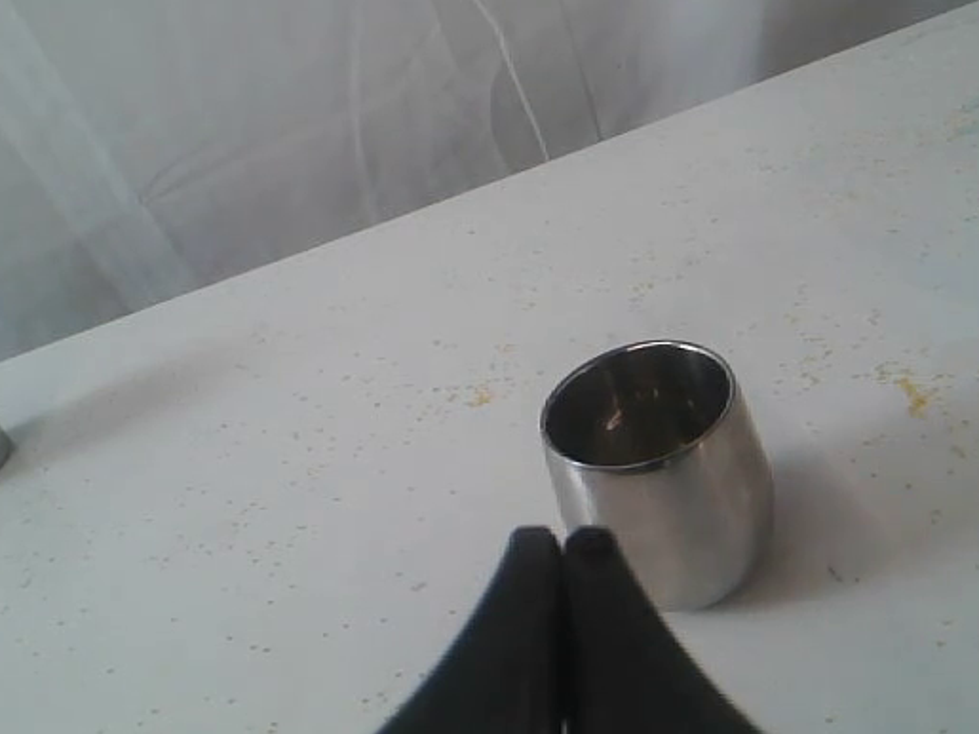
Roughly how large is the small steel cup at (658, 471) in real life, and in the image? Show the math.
Real size ≈ 9.4 cm
Endpoints: (614, 349), (707, 606)
Apparent size = √((707 − 614)² + (606 − 349)²) = 273 px
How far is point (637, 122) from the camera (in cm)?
80.8
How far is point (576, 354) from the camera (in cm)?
48.2
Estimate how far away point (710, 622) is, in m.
0.319
